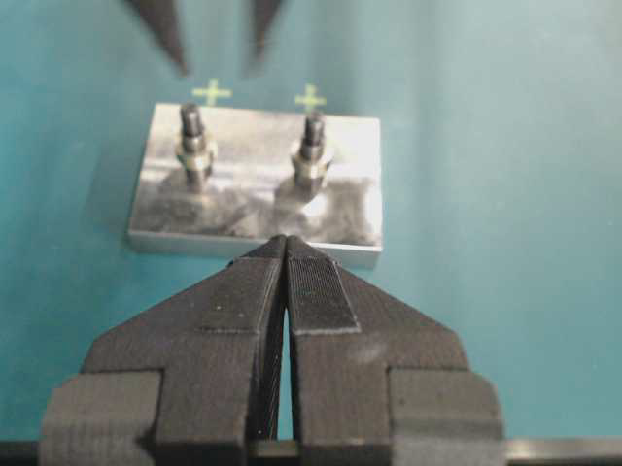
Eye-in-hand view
How far off is the spot at pixel (514, 200) from whoever took this picture?
(a) 52 inches
(b) 16 inches
(c) 29 inches
=> (b)
Which object lies further away from the lens, the spot at pixel (123, 67) or the spot at pixel (186, 216)?
(a) the spot at pixel (123, 67)
(b) the spot at pixel (186, 216)
=> (a)
Quick one: depth of the spot at pixel (552, 44)?
(a) 19 inches
(b) 10 inches
=> (a)
Distance of the spot at pixel (563, 98) from the lens?
(a) 5 inches
(b) 9 inches
(c) 2 inches
(d) 18 inches
=> (d)
